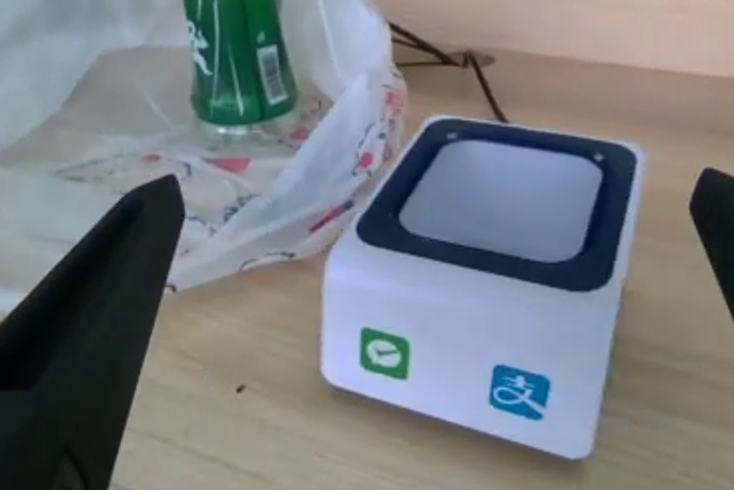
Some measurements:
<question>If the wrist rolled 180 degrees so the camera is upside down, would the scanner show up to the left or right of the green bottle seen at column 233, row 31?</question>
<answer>Left.</answer>
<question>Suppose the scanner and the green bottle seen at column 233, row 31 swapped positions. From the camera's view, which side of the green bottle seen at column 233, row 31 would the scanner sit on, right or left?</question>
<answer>Left.</answer>
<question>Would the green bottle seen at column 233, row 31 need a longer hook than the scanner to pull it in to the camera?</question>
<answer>Yes.</answer>
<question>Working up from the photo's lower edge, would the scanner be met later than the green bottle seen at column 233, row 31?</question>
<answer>No.</answer>
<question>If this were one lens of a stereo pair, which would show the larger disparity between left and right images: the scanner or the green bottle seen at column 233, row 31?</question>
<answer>The scanner.</answer>
